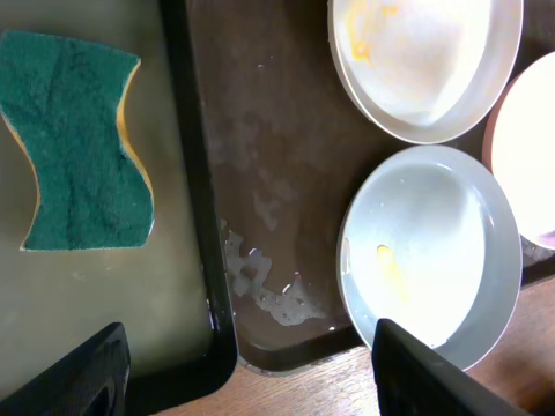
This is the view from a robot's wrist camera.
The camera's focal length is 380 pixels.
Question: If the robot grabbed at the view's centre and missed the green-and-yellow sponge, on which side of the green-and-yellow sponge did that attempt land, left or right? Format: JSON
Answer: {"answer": "right"}

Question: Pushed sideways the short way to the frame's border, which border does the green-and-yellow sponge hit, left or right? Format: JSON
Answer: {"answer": "left"}

